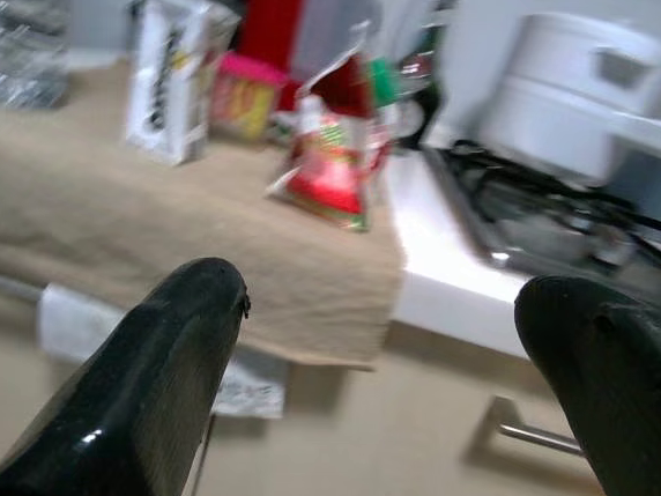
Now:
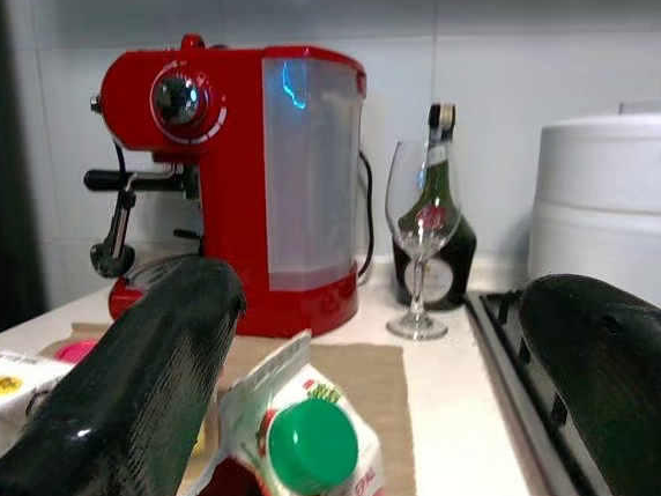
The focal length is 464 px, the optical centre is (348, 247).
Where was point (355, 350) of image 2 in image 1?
hidden
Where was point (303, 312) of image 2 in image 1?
hidden
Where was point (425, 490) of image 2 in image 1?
[395, 200]
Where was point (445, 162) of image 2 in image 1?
[444, 26]
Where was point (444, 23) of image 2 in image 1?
out of view
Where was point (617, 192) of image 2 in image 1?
[560, 73]
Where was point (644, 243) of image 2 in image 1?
[564, 113]
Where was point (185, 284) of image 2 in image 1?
on the gripper
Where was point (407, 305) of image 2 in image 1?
hidden
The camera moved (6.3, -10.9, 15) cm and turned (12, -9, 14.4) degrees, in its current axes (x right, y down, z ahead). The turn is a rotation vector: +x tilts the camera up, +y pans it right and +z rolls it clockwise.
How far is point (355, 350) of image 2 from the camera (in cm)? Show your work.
In image 1: hidden, so can't triangulate
Depth ≈ 42.8 cm
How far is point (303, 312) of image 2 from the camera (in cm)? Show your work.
In image 1: hidden, so can't triangulate
Depth ≈ 45.0 cm
